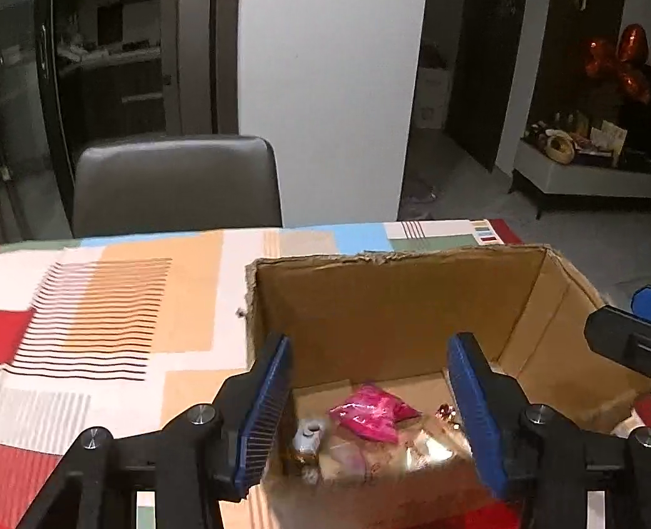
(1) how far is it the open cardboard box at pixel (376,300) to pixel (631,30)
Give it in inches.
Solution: It's about 112.2 inches.
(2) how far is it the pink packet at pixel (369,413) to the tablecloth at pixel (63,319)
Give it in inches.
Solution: It's about 14.9 inches.
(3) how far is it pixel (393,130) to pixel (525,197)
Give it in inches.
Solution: It's about 58.9 inches.
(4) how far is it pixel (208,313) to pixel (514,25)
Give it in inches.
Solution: It's about 107.0 inches.
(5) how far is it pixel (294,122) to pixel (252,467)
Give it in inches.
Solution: It's about 49.7 inches.
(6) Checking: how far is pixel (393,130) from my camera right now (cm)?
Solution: 128.4 centimeters or so.
